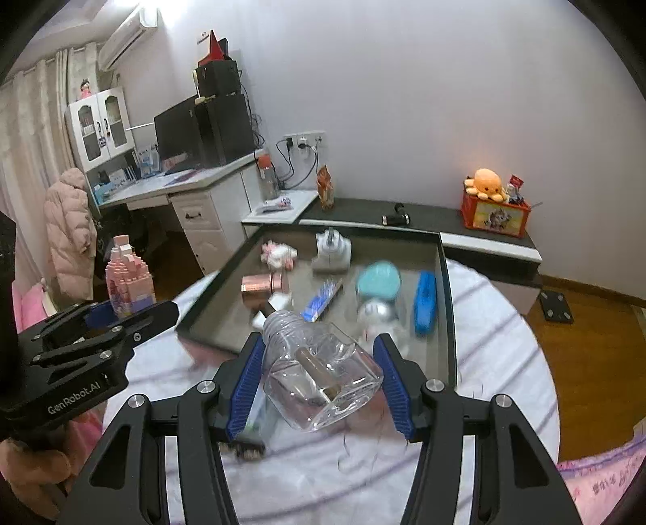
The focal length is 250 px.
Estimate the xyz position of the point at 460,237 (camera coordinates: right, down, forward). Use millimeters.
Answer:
(619, -173, 949)

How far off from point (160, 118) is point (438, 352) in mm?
1931

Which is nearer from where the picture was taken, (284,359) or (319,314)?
(284,359)

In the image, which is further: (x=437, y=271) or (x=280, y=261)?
(x=280, y=261)

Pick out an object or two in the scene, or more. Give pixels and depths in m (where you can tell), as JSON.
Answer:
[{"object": "clear glass bottle", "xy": [323, 371]}, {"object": "tray", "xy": [442, 282], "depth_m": 0.271}, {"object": "tabletop", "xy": [504, 363], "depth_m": 0.208}]

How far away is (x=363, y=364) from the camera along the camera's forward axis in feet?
0.358

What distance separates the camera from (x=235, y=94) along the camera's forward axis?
100.5 centimetres

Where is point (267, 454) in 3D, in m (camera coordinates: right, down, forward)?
(-0.047, 0.163, 0.182)

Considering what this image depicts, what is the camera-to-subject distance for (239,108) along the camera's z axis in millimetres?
1066

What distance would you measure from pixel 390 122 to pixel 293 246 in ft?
3.322

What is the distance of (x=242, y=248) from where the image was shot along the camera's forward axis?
35.5 cm

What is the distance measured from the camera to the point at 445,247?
94.2 cm

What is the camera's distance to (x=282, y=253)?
1.231 feet

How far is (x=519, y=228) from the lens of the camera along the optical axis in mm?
875

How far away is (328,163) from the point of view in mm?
1274

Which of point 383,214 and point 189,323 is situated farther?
point 383,214

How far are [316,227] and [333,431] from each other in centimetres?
28.4

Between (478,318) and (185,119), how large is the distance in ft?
5.566
